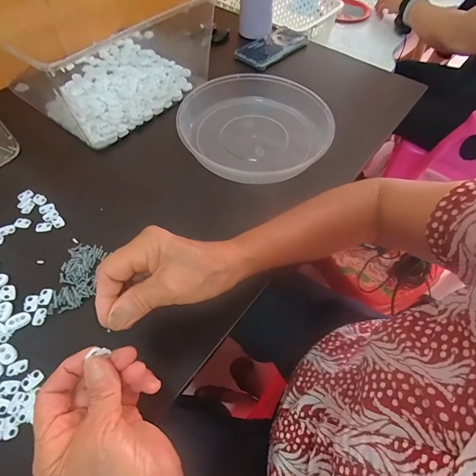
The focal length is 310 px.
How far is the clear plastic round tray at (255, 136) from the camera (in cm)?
47.6
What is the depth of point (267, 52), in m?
0.632
